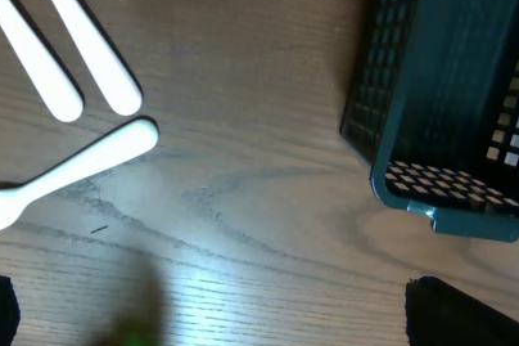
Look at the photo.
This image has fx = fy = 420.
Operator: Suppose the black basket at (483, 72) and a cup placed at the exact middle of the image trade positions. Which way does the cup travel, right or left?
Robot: Right
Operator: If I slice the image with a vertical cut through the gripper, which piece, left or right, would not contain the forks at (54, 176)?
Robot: Right
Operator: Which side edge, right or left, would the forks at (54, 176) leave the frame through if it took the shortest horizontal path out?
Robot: Left
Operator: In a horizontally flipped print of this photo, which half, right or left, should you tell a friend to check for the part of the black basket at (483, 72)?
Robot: Left
